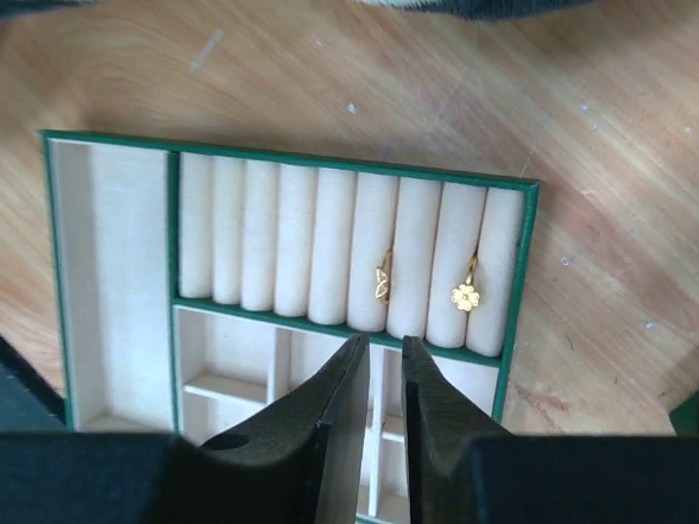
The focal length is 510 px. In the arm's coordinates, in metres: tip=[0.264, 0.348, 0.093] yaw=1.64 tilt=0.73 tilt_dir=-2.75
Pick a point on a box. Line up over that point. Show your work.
Box: at (183, 359)
Where the gripper would land: (425, 310)
Error right in the image ≈ -0.114 m
Error up in the image ≈ -0.031 m
Image right, in the arm's axes = (cos(yaw), sin(yaw)) = (cos(1.64), sin(1.64)) = (-0.069, 0.998)
Image up, in the arm's axes = (-sin(yaw), cos(yaw)) = (-0.998, -0.069)
Move = error right × image right + error up × image up = -0.114 × (-0.069, 0.998) + (-0.031) × (-0.998, -0.069) = (0.039, -0.112) m
New position = tip + move = (0.264, 0.348) + (0.039, -0.112) = (0.303, 0.236) m
Distance to move = √(0.039² + (-0.112)²) = 0.119 m
Lined up to begin with (within 0.02 m)? 0.119 ≥ 0.02, so no
